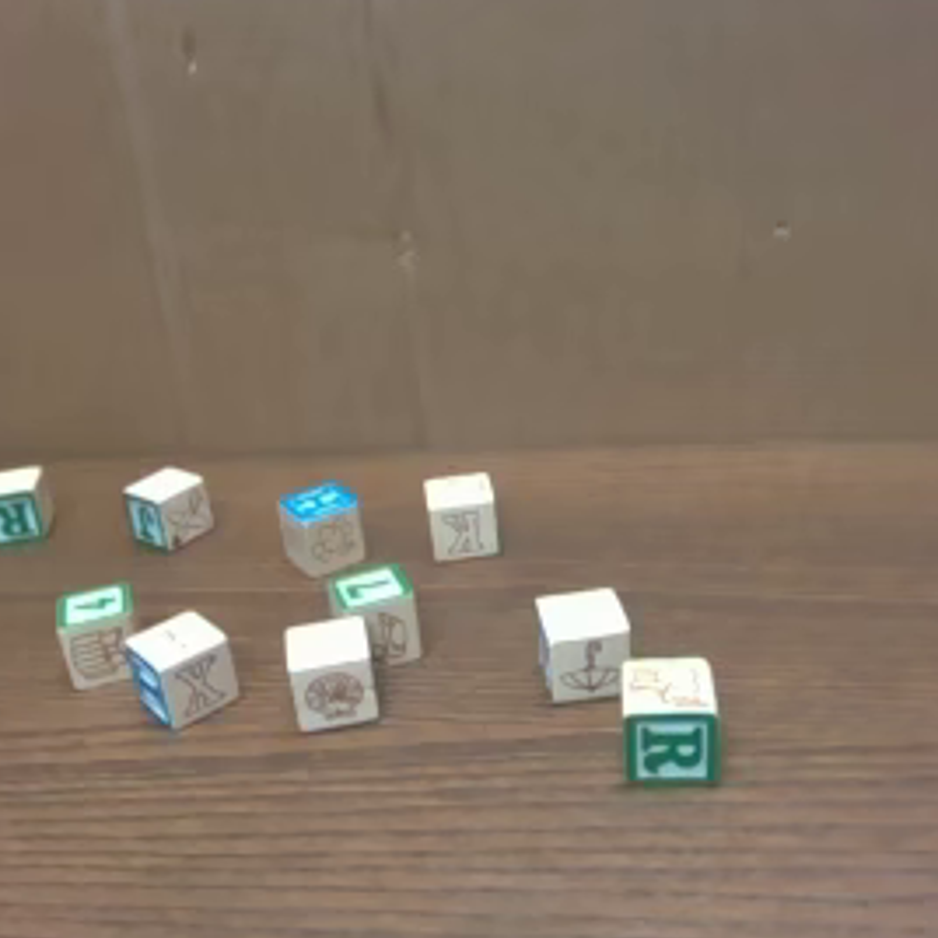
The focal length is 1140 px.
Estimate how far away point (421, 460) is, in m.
0.641
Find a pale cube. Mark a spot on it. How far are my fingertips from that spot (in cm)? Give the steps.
Where the fingertips would meet: at (407, 927), depth ~ 9.5 cm
Pale cube: at (330, 649), depth ~ 41.4 cm
Forward = object depth - fingertip depth = 41.4 - 9.5 = 31.9 cm
Right of the fingertips ~ -2.9 cm
Down from the fingertips ~ 1.6 cm
Straight-line distance = sqrt(forward**2 + right**2 + down**2) = sqrt(31.9**2 + (-2.9)**2 + 1.6**2) = 32.1 cm
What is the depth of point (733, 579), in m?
0.482
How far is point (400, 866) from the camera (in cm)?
35.5
